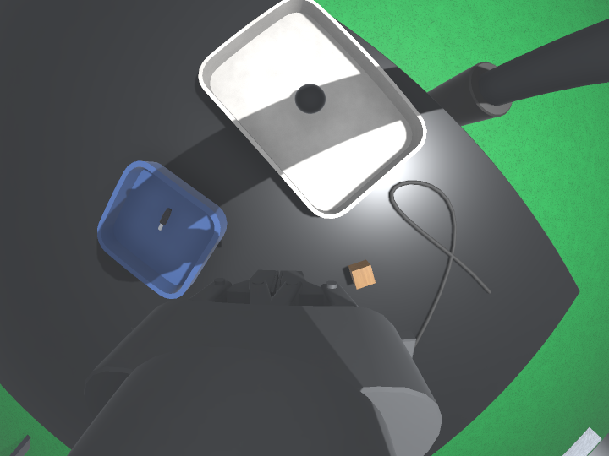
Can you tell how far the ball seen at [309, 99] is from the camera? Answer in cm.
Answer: 34.1 cm
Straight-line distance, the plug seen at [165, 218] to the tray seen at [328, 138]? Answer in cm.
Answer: 25.0 cm
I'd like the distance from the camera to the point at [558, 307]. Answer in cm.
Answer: 45.9 cm
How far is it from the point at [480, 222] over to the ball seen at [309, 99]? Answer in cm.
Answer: 31.9 cm
